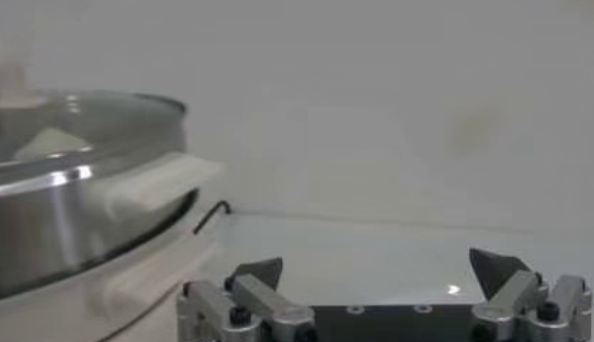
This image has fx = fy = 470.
Tell me the distance from the viewpoint to the steamer at pixel (14, 240). Give it in centimetres. Reply in plain English.
Answer: The steamer at pixel (14, 240) sits about 27.7 centimeters away.
The spot at (377, 241) or the spot at (138, 63): which one is nearer the camera? Reply in plain English.
Answer: That's the spot at (377, 241).
What is the depth value of the spot at (190, 97)? Give it in centimetres. Reply in plain English.
Answer: Maybe 69.7 centimeters.
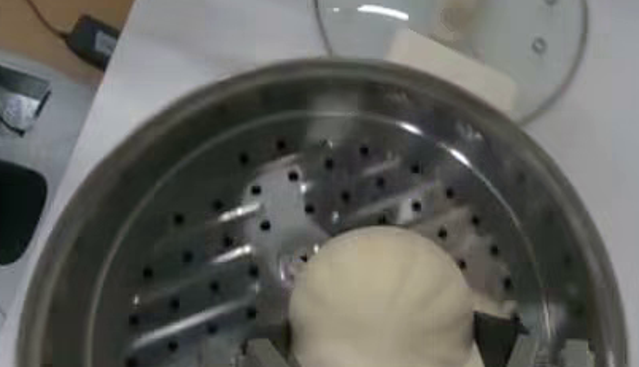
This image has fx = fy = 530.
Tell me the distance from the viewpoint to the steamer at pixel (169, 224). Give it in centimetres. Reply in plain English.
Answer: The steamer at pixel (169, 224) sits about 32.7 centimeters away.
The spot at (232, 50) or the baozi at pixel (382, 304): which one is nearer the camera? Reply in plain English.
Answer: That's the baozi at pixel (382, 304).
What is the depth value of the cover at pixel (453, 3)? Give it in centimetres. Reply in plain English.
Answer: Maybe 47.0 centimeters.
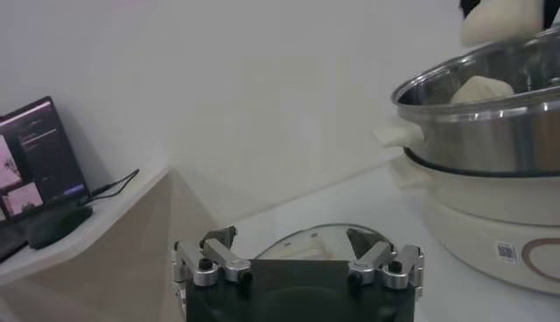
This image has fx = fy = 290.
Tell me the distance from the viewpoint to the baozi at pixel (480, 90). Give it in centimetres. Reply in plain English.
Answer: The baozi at pixel (480, 90) sits about 36.5 centimeters away.
The spot at (499, 164) or the spot at (282, 47): which one is nearer the camera? Reply in plain English.
Answer: That's the spot at (499, 164).
What is the depth value of the steamer at pixel (490, 149)? Give it in centimetres. Reply in plain English.
Answer: Maybe 26.0 centimeters.
